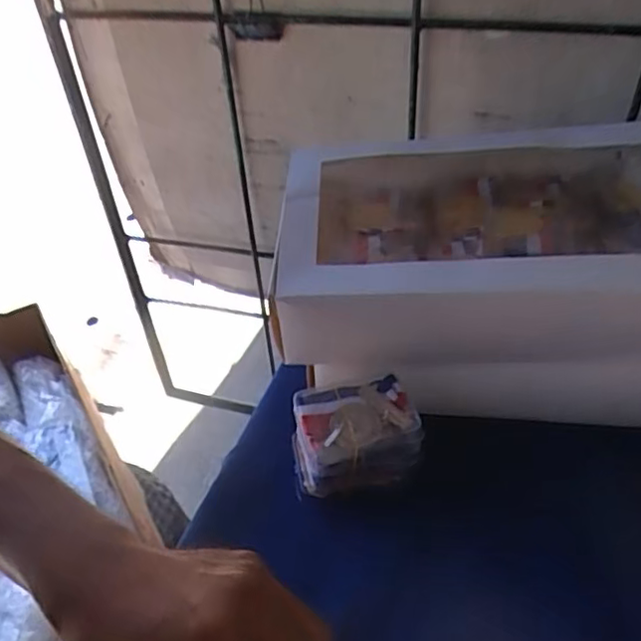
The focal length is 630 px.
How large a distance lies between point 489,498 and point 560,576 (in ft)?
0.231

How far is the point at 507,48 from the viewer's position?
60.1 centimetres

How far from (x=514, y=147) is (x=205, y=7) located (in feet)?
1.313

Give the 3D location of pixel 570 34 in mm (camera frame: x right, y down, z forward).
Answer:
(225, -257, 564)

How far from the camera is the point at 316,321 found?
41.8 centimetres

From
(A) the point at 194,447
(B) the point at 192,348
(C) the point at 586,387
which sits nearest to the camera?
(C) the point at 586,387

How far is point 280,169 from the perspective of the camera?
790 millimetres

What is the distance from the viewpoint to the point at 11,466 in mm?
335

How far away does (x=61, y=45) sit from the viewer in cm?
73.8

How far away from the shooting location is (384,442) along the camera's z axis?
414mm

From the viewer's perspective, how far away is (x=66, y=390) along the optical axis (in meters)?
0.834

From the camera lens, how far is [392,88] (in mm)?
619

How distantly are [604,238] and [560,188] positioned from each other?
68 millimetres

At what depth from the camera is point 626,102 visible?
1.943 ft

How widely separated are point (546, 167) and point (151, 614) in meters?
0.410

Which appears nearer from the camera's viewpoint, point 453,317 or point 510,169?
point 453,317

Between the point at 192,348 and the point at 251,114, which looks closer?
the point at 251,114

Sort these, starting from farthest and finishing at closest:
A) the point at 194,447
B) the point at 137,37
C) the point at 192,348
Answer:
the point at 192,348 → the point at 194,447 → the point at 137,37

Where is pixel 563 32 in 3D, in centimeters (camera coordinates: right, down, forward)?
(21.9, -26.0, 56.5)

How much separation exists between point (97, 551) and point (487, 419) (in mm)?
301

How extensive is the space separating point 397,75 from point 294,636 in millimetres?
484

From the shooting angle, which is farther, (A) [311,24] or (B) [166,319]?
(B) [166,319]

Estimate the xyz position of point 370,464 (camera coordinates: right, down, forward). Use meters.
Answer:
(0.034, 0.097, 0.423)
